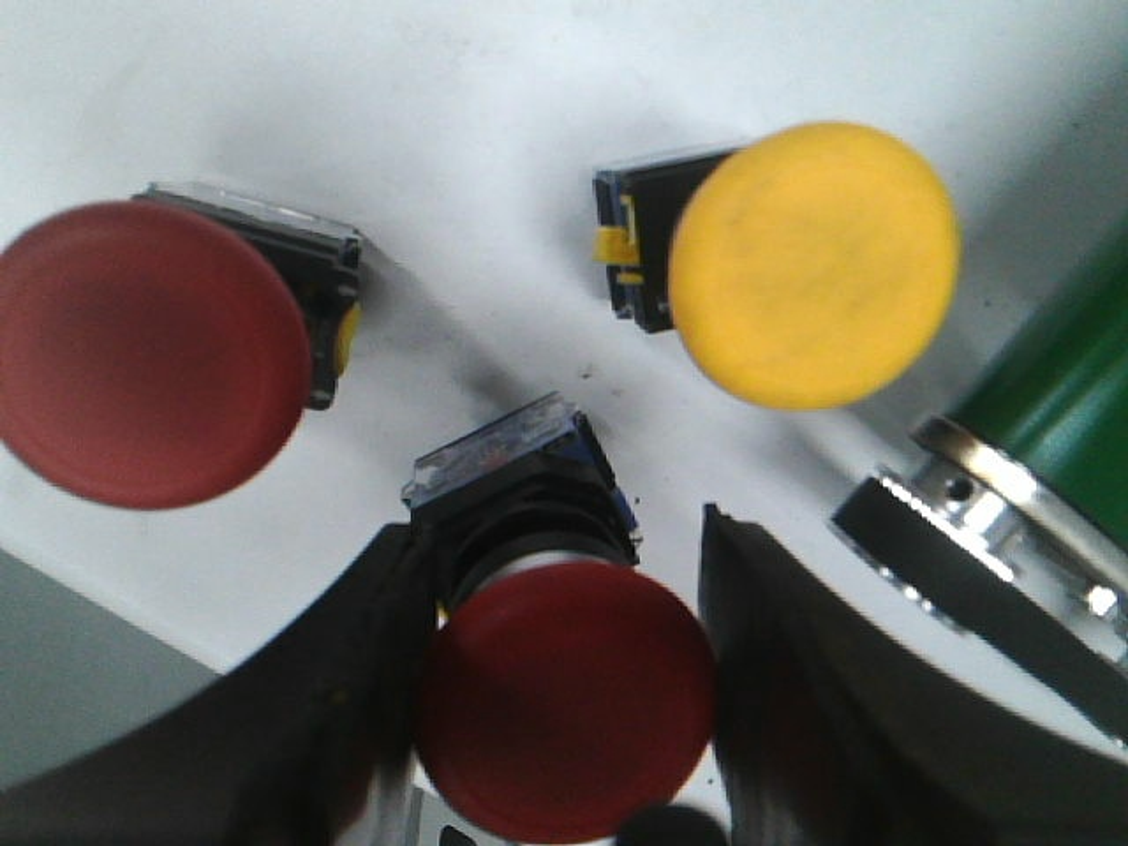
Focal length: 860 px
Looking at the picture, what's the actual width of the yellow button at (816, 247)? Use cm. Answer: around 3.7 centimeters
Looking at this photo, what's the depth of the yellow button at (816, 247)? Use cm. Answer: around 11.0 centimeters
